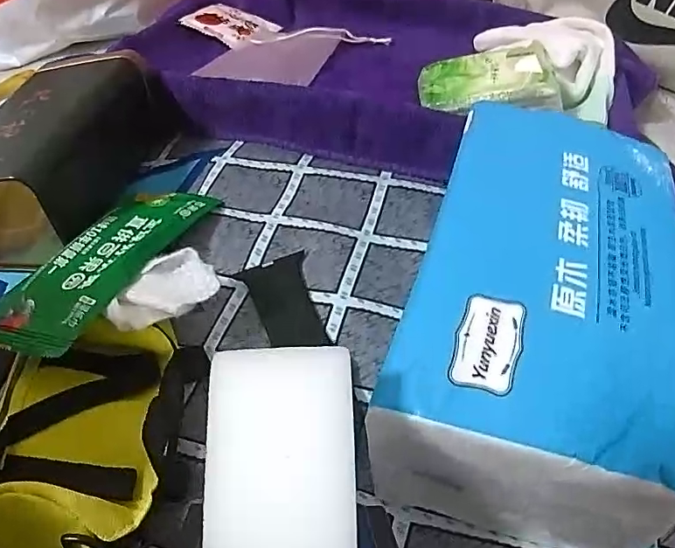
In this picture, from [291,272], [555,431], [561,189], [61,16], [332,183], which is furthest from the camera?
[61,16]

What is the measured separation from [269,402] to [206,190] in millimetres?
188

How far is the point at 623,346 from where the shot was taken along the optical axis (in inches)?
4.90

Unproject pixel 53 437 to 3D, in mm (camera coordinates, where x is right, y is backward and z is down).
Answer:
(-95, -156, 52)

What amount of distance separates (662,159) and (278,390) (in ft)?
0.595

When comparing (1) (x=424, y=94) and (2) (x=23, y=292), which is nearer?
(2) (x=23, y=292)

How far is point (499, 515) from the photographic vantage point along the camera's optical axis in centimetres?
13.6

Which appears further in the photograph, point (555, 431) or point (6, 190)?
point (6, 190)

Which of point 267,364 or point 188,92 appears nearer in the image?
point 267,364

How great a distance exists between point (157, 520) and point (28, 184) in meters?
0.148

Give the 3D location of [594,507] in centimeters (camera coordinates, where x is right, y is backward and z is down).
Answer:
(6.6, -11.5, 5.5)

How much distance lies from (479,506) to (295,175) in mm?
187

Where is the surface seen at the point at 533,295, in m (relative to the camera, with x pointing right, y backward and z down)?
(0.052, -0.136, 0.004)

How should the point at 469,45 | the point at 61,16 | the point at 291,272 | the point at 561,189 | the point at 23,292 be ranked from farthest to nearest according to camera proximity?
the point at 61,16, the point at 469,45, the point at 291,272, the point at 23,292, the point at 561,189

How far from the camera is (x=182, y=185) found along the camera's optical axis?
274 mm

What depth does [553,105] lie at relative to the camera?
25.6 centimetres

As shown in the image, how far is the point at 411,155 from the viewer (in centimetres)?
25.8

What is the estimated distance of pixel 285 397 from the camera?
0.324ft

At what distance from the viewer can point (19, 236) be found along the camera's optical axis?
226mm

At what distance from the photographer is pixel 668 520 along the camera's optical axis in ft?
0.355

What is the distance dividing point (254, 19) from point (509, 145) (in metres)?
0.311

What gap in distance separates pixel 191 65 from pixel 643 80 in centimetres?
30.5

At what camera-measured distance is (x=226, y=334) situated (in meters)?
0.207
